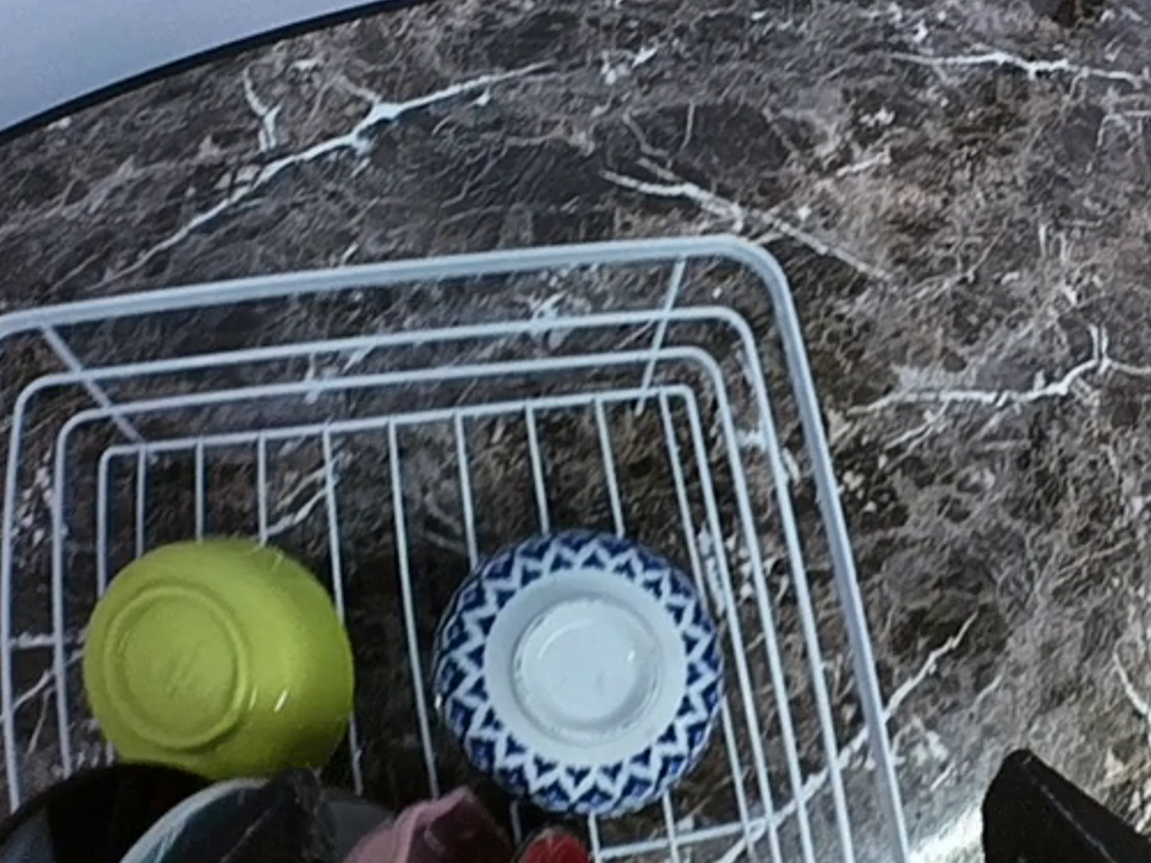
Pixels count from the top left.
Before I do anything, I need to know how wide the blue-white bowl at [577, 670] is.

10.5 cm

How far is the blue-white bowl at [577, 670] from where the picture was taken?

24.9 cm

